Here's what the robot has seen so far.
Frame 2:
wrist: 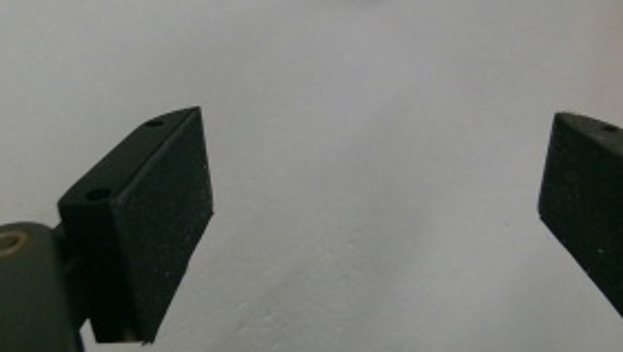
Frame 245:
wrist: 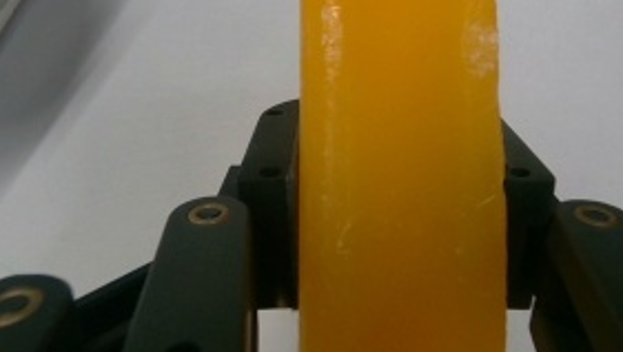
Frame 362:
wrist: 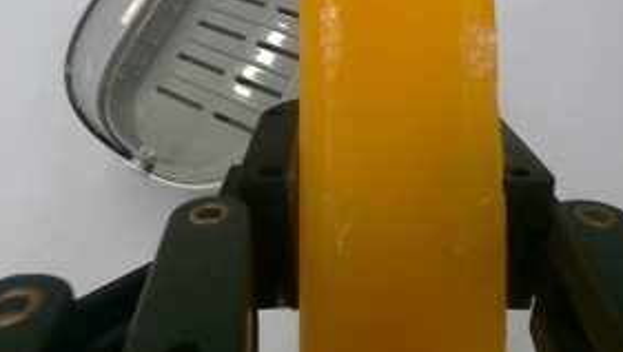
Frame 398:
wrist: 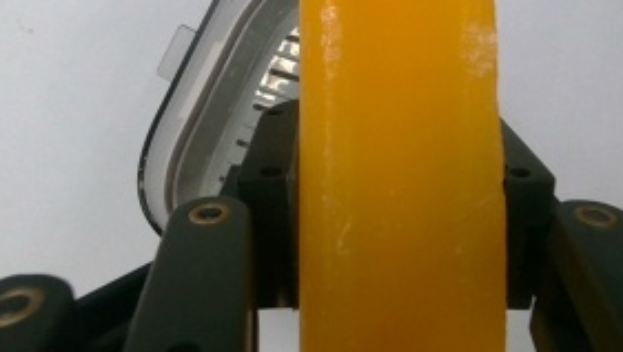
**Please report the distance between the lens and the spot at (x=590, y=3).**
21.0 centimetres

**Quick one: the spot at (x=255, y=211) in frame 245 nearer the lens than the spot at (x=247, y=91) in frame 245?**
yep

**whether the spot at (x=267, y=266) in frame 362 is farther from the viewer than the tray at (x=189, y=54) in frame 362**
nope

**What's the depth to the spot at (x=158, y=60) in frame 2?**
20.3 centimetres

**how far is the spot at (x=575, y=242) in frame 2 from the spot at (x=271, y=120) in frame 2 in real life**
12.3 centimetres

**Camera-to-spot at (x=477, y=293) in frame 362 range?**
7.1 centimetres

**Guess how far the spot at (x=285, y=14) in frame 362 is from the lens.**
19.0 centimetres

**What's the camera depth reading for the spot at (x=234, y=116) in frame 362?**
18.3 centimetres

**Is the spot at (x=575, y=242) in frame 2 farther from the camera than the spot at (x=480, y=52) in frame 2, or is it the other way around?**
the spot at (x=480, y=52) in frame 2

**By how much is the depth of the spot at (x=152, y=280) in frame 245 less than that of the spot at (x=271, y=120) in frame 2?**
12.6 centimetres

